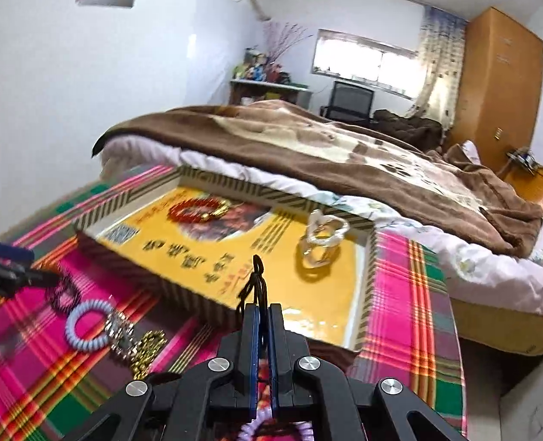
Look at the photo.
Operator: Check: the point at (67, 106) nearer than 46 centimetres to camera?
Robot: no
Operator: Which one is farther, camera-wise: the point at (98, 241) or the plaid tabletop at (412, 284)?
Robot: the plaid tabletop at (412, 284)
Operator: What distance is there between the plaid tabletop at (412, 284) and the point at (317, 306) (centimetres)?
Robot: 14.8 centimetres
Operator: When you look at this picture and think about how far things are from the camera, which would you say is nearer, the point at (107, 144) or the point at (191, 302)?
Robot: the point at (191, 302)
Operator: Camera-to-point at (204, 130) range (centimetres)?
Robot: 85.8 centimetres
